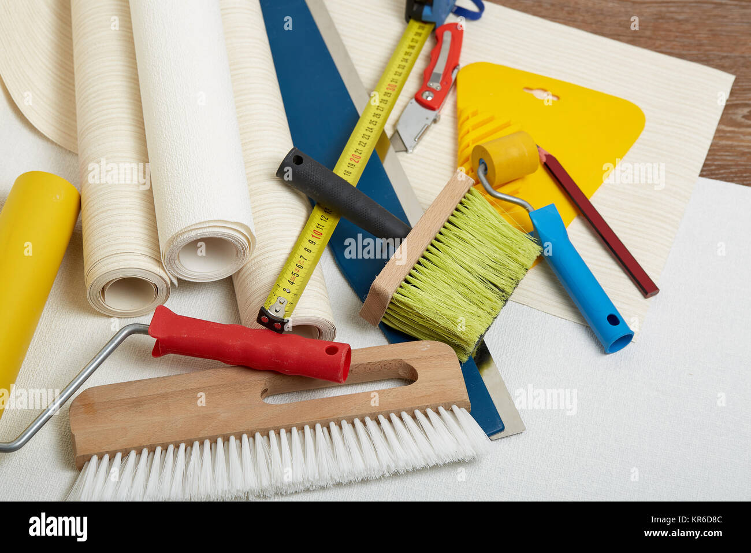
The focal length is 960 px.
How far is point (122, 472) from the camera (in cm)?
91.1
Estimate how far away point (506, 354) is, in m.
1.028
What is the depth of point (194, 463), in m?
0.906
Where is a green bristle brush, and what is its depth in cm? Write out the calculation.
Position in the image: (430, 257)
Endpoints: (281, 164), (504, 304)
Span in the image = sqrt((504 - 281)^2 + (304 - 164)^2) = 263 px
Actual span ≈ 27.5 cm
Distance from the camera = focal length * actual span / span in the image = 960 * 27.5 / 263 = 100.4 cm
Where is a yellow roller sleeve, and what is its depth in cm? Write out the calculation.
Position in the image: (508, 157)
Endpoints: (472, 164), (537, 152)
Span in the image = sqrt((537 - 472)^2 + (164 - 152)^2) = 66 px
Actual span ≈ 7.4 cm
Distance from the camera = focal length * actual span / span in the image = 960 * 7.4 / 66 = 107.6 cm
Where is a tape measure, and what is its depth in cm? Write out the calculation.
Position in the image: (348, 173)
Endpoints: (270, 327), (423, 22)
Span in the image = sqrt((423 - 270)^2 + (327 - 22)^2) = 341 px
Actual span ≈ 37.6 cm
Distance from the camera = focal length * actual span / span in the image = 960 * 37.6 / 341 = 105.9 cm
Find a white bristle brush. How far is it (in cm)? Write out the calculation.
Position in the image: (269, 447)
Endpoints: (77, 450), (467, 410)
Span in the image = sqrt((467 - 77)^2 + (450 - 410)^2) = 392 px
Actual span ≈ 37.8 cm
Distance from the camera = focal length * actual span / span in the image = 960 * 37.8 / 392 = 92.6 cm
